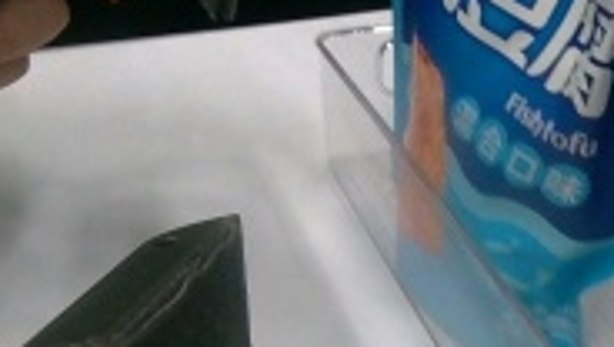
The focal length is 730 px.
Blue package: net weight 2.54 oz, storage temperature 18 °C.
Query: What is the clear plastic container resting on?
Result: The clear plastic container is resting on a white surface.
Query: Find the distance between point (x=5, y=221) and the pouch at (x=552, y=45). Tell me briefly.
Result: The real-world distance between point (x=5, y=221) and the pouch at (x=552, y=45) is approximately 29.0 cm.
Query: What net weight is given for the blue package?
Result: 2.54 oz
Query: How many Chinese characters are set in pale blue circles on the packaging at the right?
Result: There are four characters in pale blue circles.
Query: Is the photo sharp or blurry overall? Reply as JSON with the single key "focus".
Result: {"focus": "blurry"}
